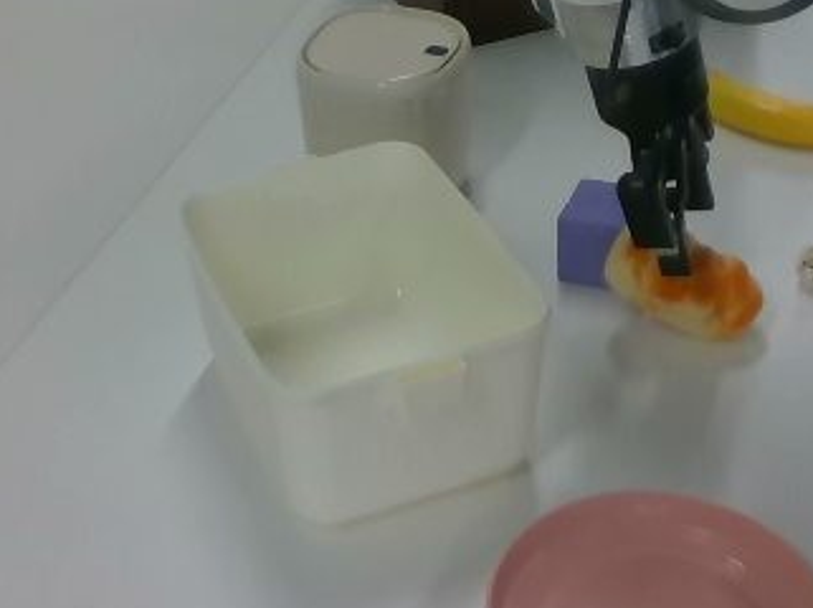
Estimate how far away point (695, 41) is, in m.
0.98
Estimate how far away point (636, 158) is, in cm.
101.6
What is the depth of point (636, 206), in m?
1.01
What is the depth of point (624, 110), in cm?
99.8
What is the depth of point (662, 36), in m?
0.95
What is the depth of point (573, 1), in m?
0.95
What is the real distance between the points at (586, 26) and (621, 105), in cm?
6.5
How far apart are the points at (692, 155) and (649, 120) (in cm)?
11.1
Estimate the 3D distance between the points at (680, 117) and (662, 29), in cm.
7.1
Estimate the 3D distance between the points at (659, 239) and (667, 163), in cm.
5.1
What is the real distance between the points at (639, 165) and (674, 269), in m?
0.09
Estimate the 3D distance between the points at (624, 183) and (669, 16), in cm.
11.4
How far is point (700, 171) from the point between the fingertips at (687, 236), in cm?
4.8
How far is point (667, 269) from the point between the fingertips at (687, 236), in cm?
4.8
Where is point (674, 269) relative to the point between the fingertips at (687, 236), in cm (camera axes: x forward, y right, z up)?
-3.9, -1.7, -2.3
